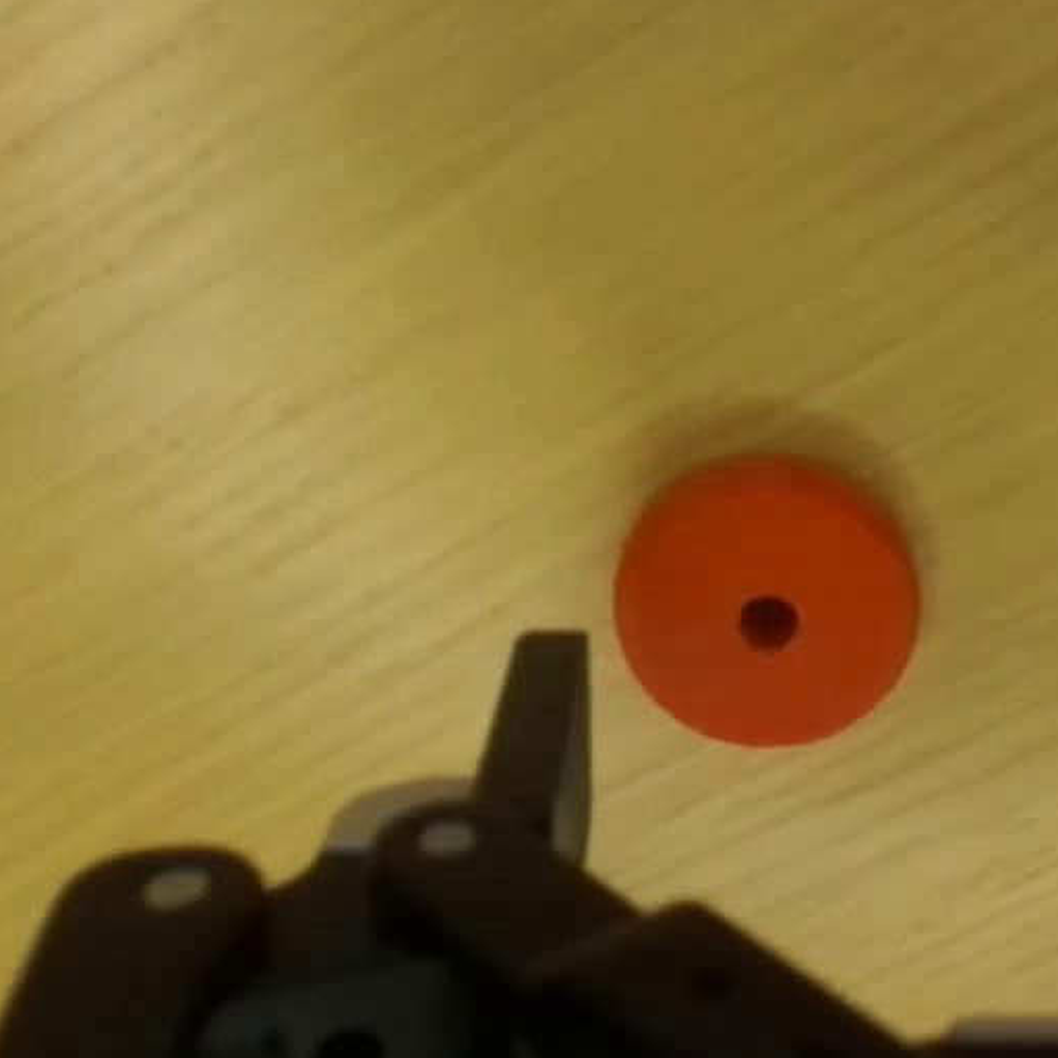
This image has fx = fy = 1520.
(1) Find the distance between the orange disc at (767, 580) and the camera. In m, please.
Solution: 0.182 meters
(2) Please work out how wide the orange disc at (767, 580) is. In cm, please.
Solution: 3.7 centimeters
